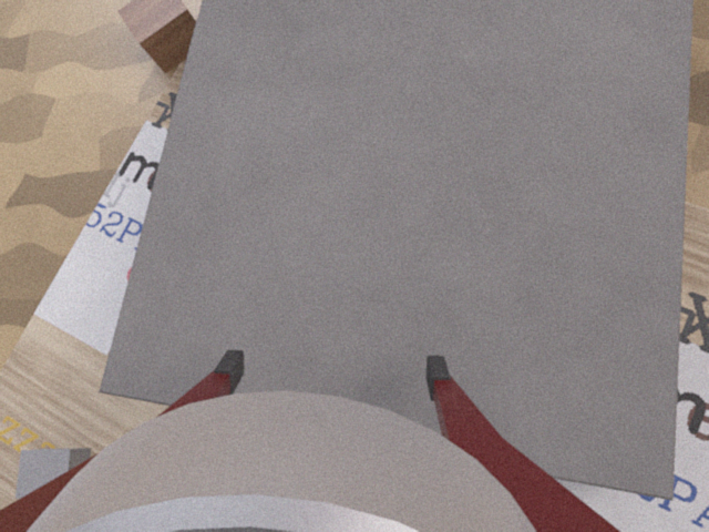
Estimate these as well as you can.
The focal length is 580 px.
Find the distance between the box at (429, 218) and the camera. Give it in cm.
21.2 centimetres

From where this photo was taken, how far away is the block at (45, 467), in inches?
10.5 inches

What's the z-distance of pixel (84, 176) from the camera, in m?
0.323 metres

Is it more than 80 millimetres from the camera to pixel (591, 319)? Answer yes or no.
Yes

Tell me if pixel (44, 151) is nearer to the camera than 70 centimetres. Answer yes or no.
Yes

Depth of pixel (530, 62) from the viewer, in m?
0.220 metres

